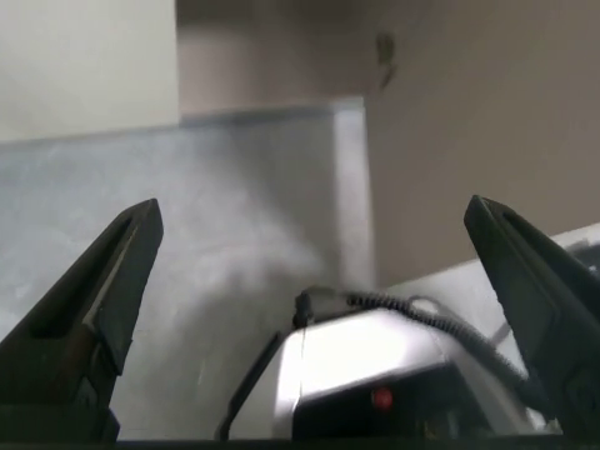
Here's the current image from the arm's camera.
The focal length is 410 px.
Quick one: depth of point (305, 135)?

93.8 centimeters.

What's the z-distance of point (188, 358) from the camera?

73.4 centimeters.

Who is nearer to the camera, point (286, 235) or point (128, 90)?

Point (128, 90).

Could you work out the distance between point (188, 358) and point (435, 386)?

42.4 centimeters.

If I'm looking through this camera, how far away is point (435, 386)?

59.8 centimeters.

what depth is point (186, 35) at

77.1 centimeters.

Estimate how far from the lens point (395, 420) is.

56.7 centimeters.

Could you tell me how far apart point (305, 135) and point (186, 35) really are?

32.2 centimeters.

